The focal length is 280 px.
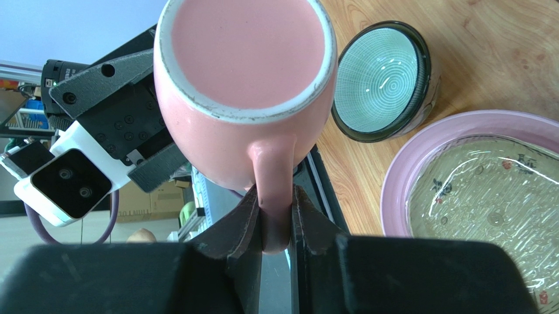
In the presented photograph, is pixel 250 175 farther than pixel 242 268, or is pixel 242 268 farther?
pixel 250 175

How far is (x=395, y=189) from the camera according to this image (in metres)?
0.331

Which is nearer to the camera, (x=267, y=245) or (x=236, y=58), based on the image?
(x=236, y=58)

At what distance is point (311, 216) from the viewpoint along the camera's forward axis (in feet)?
0.313

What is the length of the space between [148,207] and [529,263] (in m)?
3.753

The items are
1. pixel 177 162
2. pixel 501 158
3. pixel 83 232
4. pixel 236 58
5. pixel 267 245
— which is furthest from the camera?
pixel 83 232

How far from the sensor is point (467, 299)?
0.098ft

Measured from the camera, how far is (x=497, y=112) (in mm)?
242

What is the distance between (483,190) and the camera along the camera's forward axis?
263 mm

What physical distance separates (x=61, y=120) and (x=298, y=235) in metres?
0.258

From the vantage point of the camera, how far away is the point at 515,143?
238mm

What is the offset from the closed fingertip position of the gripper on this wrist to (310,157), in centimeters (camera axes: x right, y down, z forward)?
(6.2, -1.5, 35.8)

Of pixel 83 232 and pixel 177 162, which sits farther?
pixel 83 232

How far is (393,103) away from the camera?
0.301 metres

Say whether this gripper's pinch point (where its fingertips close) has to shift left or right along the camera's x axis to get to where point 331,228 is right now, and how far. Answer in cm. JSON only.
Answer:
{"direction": "right", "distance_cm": 1.7}

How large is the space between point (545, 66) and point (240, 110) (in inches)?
11.33

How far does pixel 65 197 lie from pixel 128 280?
0.203m

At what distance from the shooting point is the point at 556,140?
0.217 metres

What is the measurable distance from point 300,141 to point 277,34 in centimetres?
4.1

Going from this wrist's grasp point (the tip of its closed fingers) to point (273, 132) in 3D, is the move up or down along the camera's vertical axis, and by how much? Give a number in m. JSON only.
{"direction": "up", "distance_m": 0.025}

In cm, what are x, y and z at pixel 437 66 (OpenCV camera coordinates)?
(15.5, -8.6, 26.7)

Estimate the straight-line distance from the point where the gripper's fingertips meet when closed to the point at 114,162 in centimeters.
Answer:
13.5

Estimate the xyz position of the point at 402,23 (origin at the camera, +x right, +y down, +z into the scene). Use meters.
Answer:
(0.125, -0.131, 0.275)

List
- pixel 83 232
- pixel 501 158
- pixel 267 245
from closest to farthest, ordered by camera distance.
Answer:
pixel 267 245 < pixel 501 158 < pixel 83 232

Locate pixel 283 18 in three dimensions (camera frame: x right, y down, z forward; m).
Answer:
(0.003, -0.051, 0.104)

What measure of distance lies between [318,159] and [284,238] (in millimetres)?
376

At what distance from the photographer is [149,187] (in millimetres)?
210
